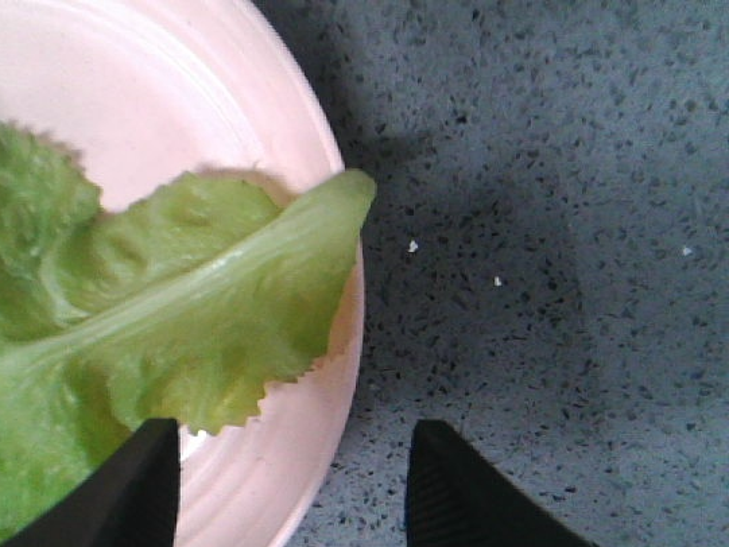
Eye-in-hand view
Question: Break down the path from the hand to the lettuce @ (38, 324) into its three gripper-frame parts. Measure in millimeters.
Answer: 61 mm left; 9 mm up; 47 mm forward

